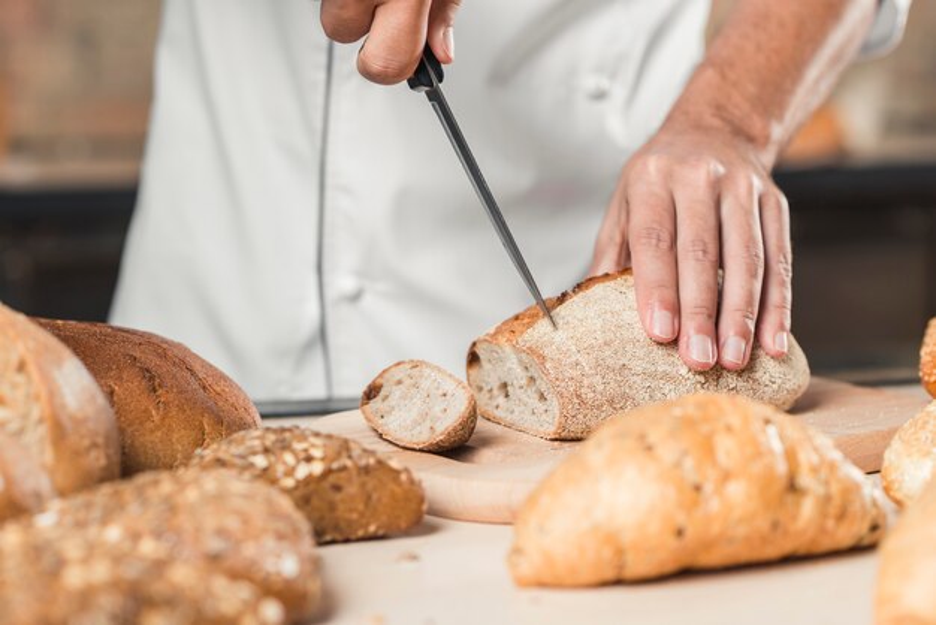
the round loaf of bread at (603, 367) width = 10cm.
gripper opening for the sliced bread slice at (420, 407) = 5cm.
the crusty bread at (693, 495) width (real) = 8cm.
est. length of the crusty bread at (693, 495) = 17cm.
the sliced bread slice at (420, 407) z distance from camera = 120cm.
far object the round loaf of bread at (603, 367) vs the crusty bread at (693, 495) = The round loaf of bread.
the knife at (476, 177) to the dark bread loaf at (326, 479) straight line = 33cm.
